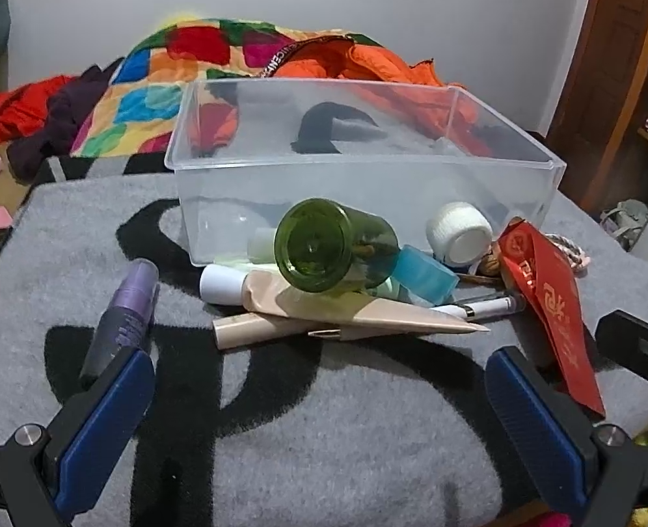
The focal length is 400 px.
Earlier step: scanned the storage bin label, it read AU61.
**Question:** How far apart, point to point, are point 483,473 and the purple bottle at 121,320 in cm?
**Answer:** 17.9 cm

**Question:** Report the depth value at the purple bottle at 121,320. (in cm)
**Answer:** 17.2 cm

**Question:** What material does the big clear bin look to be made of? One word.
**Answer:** Plastic

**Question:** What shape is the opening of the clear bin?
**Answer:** Rectangular with rounded corners

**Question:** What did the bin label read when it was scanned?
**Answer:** The bin label read AU61.

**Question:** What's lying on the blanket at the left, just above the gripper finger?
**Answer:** It's a purple bottle with a shiny lighter purple cap.

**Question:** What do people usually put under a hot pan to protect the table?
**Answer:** A trivet or heatproof mat

